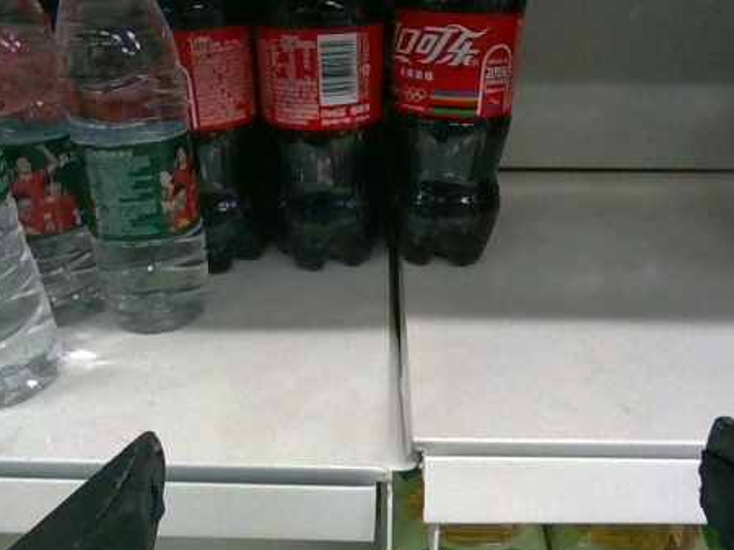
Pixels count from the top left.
The spot at [446, 366] is more remote from the camera than the spot at [152, 534] by 24cm.
The nearer to the camera, of the spot at [521, 461] and the spot at [581, 536], is the spot at [521, 461].
The spot at [391, 235] is farther from the camera than the spot at [121, 244] by 10cm.
In this image, the depth of the spot at [386, 213] is roughly 45cm.
